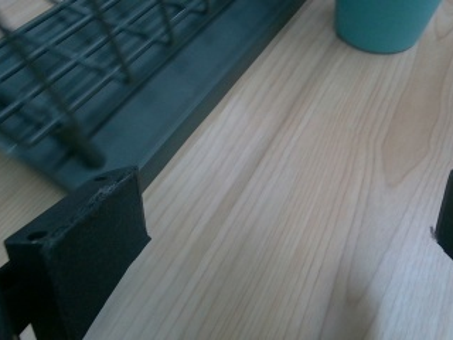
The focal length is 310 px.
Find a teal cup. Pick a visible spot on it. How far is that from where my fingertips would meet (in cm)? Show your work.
Where the fingertips would meet: pixel (288, 190), depth ≈ 11.4 cm
Teal cup: pixel (380, 24), depth ≈ 18.3 cm
Forward = object depth - fingertip depth = 18.3 - 11.4 = 6.9 cm
Right of the fingertips ≈ 6.1 cm
Down from the fingertips ≈ -9.4 cm
Total distance = sqrt(forward^2 + right^2 + down^2) = sqrt(6.9^2 + 6.1^2 + (-9.4)^2) = 13.2 cm
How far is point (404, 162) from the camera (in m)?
0.16
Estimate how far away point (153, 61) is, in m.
0.16
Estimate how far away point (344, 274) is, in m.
0.13
